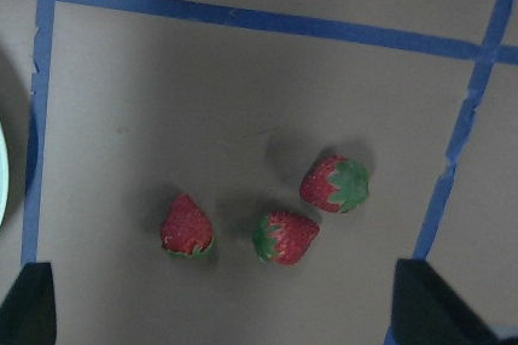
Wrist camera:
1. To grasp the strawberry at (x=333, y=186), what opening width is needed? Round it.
0.03 metres
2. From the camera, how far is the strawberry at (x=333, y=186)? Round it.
0.30 metres
